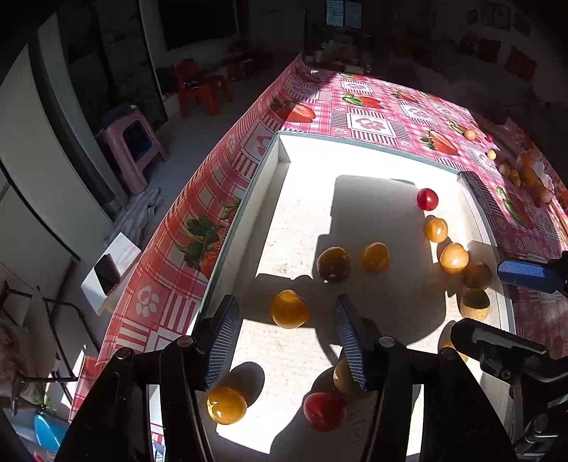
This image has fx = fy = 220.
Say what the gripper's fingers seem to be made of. They seem to be made of black plastic.
Are the camera and the round orange fruit @ column 289, row 308 more than 2 inches apart? Answer in JSON. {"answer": true}
Tell me the distance from the viewpoint to the surface at column 217, row 222. [inches] Answer in JSON. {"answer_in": 6.4}
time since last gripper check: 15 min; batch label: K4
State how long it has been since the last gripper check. It has been 15 minutes since the last gripper check.
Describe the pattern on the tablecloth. It has a red and white checked pattern with strawberries printed on it.
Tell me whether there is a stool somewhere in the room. Yes, there is a stool on the floor to the left of the table.
